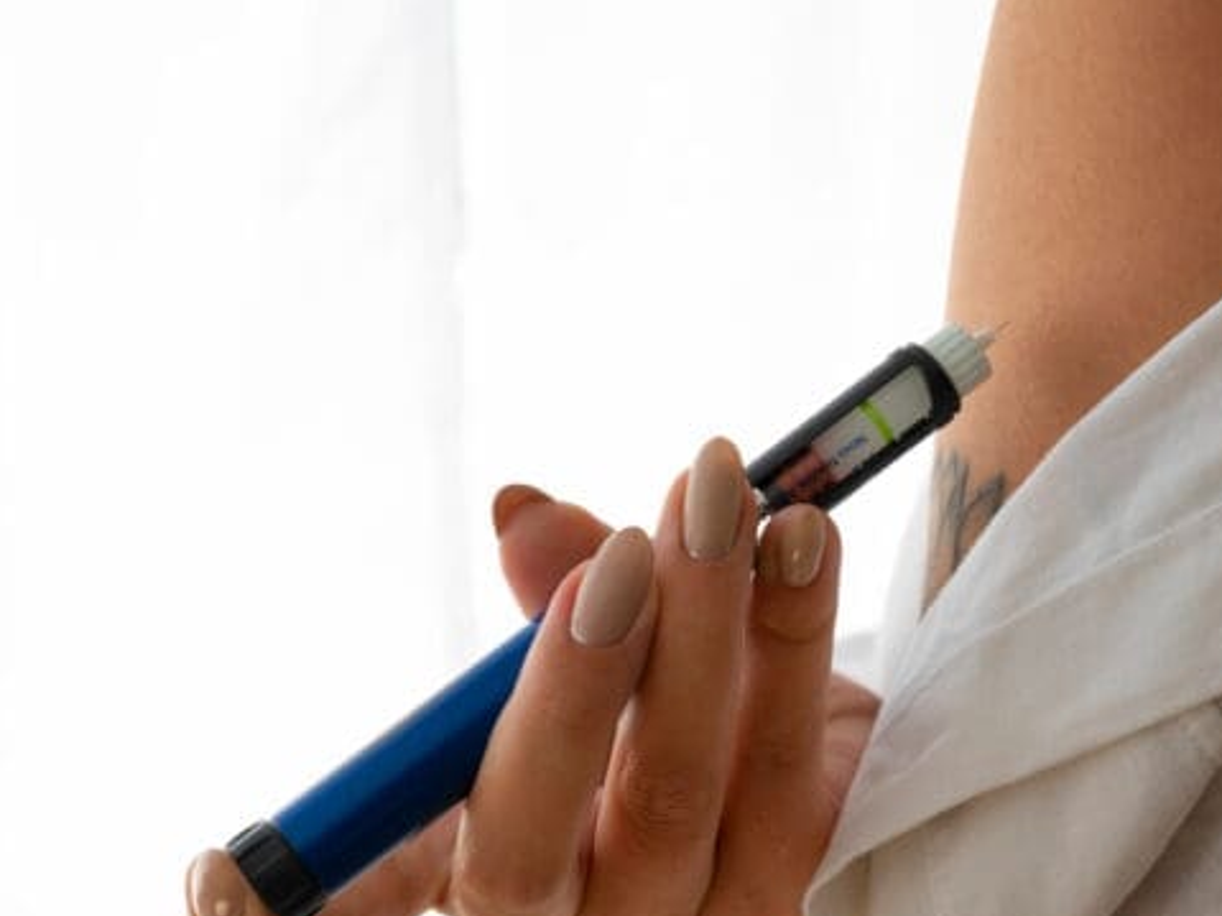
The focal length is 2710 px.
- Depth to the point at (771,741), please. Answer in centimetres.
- 47.6 centimetres from the camera.
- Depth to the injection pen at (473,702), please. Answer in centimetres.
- 46.0 centimetres from the camera.
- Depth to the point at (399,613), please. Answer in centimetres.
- 58.8 centimetres from the camera.
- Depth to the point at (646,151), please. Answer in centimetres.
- 63.6 centimetres from the camera.
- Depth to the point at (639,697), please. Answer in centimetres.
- 45.6 centimetres from the camera.
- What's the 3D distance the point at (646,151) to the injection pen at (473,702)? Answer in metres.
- They're about 0.211 metres apart.
